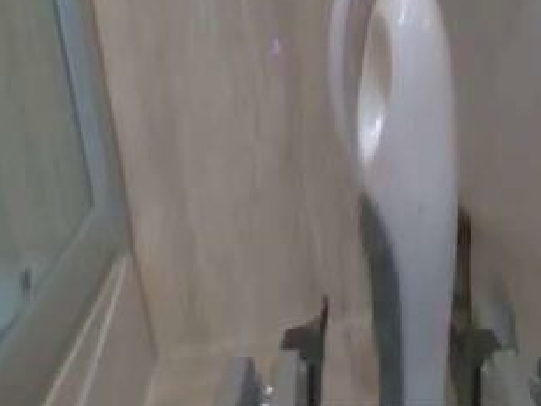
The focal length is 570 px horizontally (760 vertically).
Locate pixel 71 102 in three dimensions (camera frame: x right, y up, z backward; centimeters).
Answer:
(-21.4, 8.4, -66.5)

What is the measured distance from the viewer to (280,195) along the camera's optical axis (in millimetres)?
707

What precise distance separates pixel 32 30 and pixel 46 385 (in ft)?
0.88

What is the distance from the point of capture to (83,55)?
0.68m

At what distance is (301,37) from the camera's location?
676 millimetres

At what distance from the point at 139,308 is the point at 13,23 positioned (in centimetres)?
27.8

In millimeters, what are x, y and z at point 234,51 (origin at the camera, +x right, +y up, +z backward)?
(-41, 134, -681)

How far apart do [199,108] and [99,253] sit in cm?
17.1

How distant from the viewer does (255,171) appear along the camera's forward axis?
2.309ft

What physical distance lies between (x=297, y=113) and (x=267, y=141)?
4.4 centimetres

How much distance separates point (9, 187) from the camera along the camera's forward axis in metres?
0.61

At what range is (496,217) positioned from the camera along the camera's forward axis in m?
0.39

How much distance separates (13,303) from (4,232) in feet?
0.17

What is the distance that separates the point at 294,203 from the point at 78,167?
24.4 centimetres

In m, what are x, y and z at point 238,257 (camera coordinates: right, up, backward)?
(-0.038, -0.049, -0.722)

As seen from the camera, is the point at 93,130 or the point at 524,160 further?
the point at 93,130

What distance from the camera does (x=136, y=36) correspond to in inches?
26.76

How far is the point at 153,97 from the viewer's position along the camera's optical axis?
0.69 meters

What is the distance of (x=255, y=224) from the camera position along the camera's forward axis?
2.345 ft

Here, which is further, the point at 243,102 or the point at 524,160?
the point at 243,102
